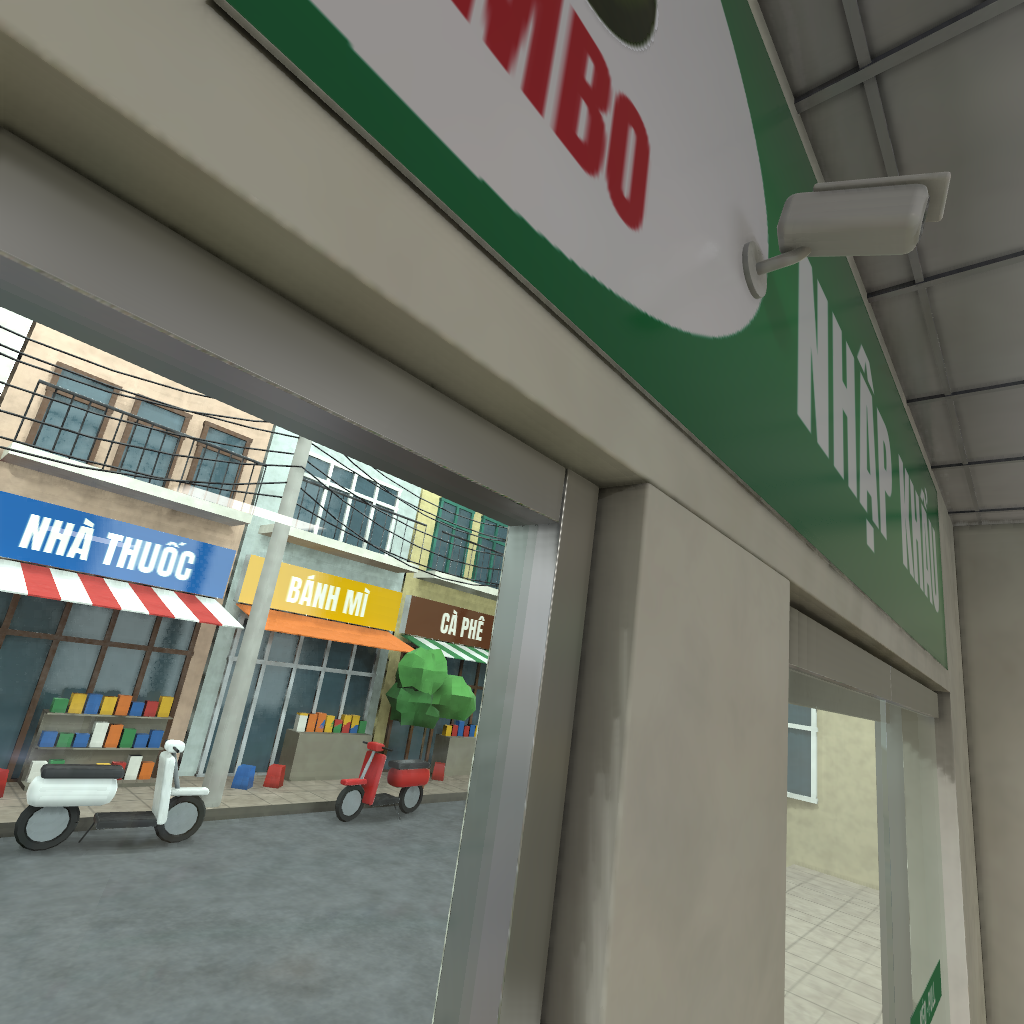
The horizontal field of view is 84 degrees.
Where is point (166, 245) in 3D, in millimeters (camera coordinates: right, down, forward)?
(-160, -124, 264)

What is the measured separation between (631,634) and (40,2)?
45.7 cm

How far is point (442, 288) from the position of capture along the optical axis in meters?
0.323

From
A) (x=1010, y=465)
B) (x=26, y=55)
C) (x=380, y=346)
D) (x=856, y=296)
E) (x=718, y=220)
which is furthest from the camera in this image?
(x=1010, y=465)

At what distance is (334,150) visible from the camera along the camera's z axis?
0.904 ft

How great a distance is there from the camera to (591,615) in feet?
1.600

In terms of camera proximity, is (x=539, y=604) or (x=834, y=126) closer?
(x=539, y=604)

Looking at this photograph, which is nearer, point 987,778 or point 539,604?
point 539,604

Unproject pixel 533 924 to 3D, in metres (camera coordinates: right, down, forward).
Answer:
(0.016, 0.300, 0.413)

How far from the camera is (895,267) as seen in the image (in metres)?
1.318

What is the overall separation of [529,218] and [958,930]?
275.3 centimetres

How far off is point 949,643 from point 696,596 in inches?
94.03

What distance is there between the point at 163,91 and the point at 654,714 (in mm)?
482

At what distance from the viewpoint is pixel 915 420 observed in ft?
6.373

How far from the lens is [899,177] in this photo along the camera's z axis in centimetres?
61.1

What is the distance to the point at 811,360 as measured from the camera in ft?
3.006

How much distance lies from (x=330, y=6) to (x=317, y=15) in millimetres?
12

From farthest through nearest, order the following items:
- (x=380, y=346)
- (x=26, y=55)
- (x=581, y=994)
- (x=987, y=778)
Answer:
(x=987, y=778) > (x=581, y=994) > (x=380, y=346) > (x=26, y=55)

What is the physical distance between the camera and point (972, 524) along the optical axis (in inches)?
109.44

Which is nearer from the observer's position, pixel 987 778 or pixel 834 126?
pixel 834 126

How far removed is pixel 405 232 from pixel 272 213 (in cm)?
7.6

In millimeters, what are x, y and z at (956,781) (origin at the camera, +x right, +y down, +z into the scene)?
(1642, 995, 2100)

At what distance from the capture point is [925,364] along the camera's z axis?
164.1 centimetres
